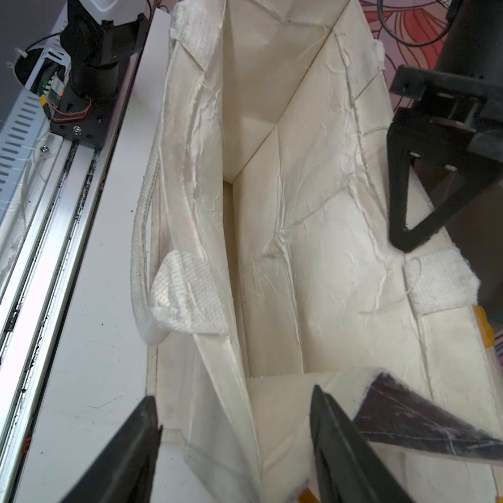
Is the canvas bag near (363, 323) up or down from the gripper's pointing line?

down

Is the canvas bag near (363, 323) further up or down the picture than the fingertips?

up

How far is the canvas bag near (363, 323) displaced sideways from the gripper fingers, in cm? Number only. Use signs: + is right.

9.0

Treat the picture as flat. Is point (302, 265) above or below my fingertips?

above

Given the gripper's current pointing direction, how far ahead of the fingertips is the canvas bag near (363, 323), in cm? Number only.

11.3

